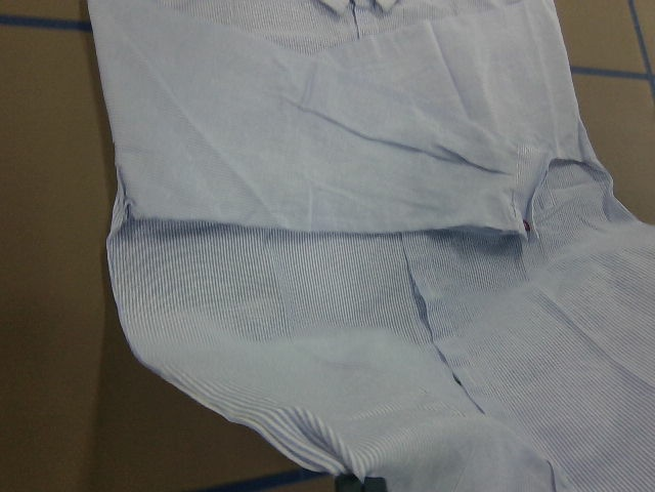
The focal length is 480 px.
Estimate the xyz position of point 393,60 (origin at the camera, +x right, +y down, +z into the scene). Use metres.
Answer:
(0.066, -0.190, 0.481)

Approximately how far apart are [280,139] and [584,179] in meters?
0.359

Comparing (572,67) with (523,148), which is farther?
(572,67)

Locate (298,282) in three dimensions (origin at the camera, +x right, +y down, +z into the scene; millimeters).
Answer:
(-24, 28, 392)

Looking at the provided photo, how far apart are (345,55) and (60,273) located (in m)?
0.316

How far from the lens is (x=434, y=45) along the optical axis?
499 millimetres

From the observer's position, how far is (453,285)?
0.453 m

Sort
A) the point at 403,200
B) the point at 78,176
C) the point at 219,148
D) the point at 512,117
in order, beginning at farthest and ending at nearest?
the point at 512,117 → the point at 403,200 → the point at 219,148 → the point at 78,176

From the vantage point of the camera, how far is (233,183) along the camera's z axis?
38.5 centimetres

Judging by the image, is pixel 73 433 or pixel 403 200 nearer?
pixel 73 433

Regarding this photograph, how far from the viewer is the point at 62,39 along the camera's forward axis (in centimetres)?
36.8

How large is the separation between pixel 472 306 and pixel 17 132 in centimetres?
40.4

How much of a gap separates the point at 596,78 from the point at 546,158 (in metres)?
0.159

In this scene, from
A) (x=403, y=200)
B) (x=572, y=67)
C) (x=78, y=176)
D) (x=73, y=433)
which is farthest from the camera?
(x=572, y=67)

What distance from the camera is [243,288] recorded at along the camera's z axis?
37.2 centimetres

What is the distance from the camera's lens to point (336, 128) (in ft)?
1.444

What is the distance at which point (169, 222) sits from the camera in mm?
362

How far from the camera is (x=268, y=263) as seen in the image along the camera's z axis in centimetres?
38.6

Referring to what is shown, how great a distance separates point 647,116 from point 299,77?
46.5cm

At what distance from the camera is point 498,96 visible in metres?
0.523

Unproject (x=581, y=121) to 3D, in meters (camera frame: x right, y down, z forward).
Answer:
(0.300, -0.151, 0.562)

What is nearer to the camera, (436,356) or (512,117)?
(436,356)
